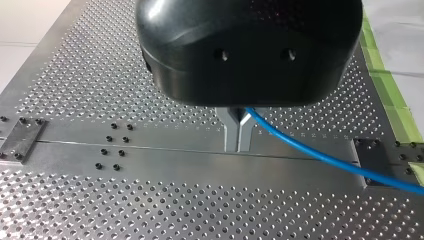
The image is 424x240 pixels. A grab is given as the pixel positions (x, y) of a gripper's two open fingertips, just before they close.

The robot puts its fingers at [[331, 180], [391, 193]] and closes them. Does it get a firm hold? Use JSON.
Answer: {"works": false, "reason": "finger_hits_object"}

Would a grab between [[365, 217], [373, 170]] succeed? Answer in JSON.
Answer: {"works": true}

